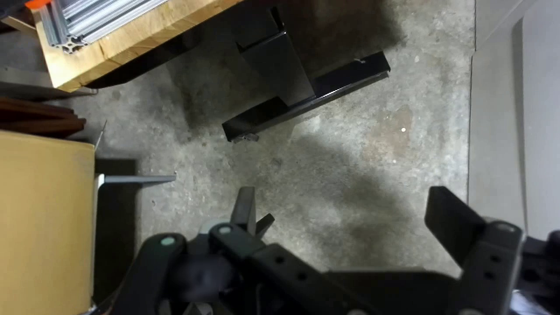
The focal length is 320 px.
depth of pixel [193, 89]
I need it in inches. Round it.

Approximately 53 inches.

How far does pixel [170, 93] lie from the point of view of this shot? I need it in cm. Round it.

Maybe 137 centimetres.

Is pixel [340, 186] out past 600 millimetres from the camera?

yes

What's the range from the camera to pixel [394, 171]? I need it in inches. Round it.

I'd say 45 inches.

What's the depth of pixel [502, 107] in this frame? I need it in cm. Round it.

Depth: 88 centimetres.

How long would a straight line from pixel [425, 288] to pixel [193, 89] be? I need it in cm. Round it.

Roughly 136 centimetres in a straight line.

